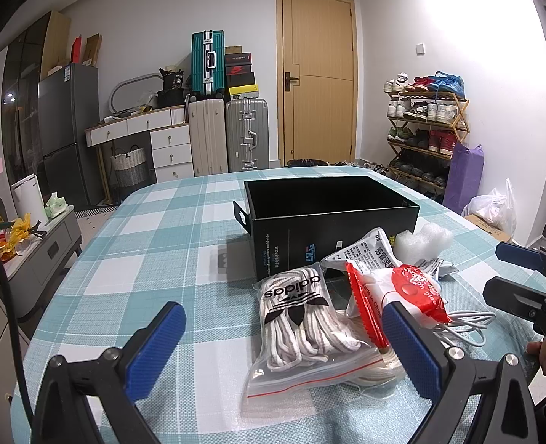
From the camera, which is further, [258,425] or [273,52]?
[273,52]

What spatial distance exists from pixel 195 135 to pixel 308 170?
145.4 cm

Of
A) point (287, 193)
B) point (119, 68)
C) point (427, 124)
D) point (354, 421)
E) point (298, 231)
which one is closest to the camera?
point (354, 421)

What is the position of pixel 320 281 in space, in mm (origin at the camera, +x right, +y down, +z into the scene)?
(36, 46, 173)

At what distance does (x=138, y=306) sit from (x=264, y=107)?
6.146 feet

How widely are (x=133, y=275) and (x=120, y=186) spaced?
1993 mm

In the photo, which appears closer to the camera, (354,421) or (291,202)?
(354,421)

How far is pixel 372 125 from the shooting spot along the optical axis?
226.8 centimetres

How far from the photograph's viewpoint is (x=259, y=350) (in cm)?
15.6

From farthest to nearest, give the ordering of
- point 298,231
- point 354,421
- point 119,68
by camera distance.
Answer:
1. point 119,68
2. point 298,231
3. point 354,421

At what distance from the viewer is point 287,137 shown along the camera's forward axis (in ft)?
7.917

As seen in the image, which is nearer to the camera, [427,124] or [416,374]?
[416,374]

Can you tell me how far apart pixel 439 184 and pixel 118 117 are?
2.553m

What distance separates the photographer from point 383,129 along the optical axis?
209.2 centimetres

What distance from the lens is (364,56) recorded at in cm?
204.9

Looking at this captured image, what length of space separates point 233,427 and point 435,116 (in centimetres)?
170.0

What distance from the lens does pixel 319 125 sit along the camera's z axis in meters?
2.417

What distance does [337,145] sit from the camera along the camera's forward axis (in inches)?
100.68

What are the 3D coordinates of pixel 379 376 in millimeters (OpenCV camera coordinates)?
(65, 95, 110)

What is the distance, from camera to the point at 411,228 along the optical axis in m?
0.224

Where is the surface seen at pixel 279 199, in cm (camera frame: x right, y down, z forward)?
(0.8, -3.0, 30.7)

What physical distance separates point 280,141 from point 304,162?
3.494 feet

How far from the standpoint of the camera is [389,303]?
0.098m
